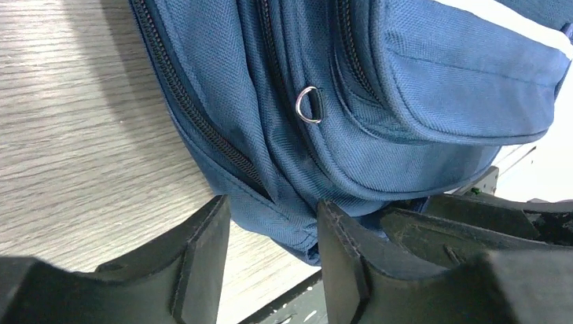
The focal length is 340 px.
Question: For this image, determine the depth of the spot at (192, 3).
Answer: 4.2 inches

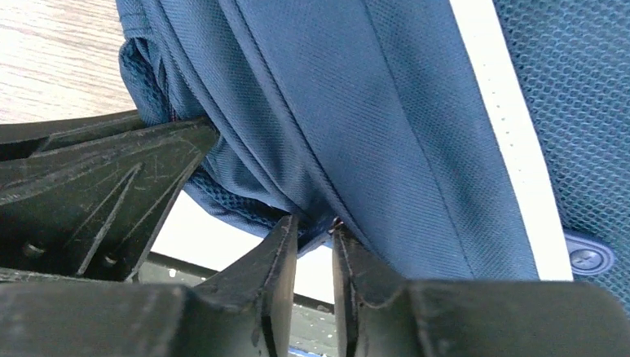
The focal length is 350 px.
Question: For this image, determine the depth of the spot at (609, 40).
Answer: 4.2 inches

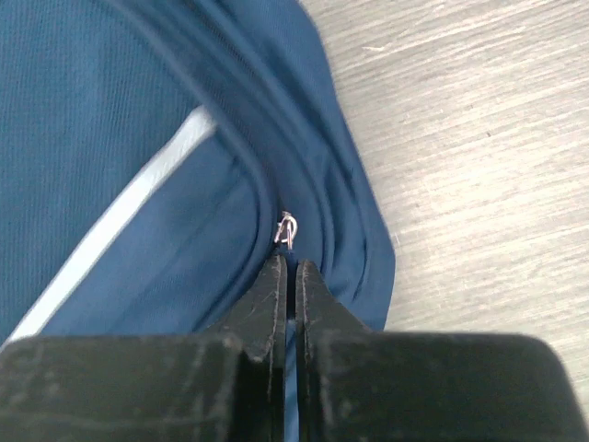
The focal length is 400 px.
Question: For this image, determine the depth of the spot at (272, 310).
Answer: 3.7 inches

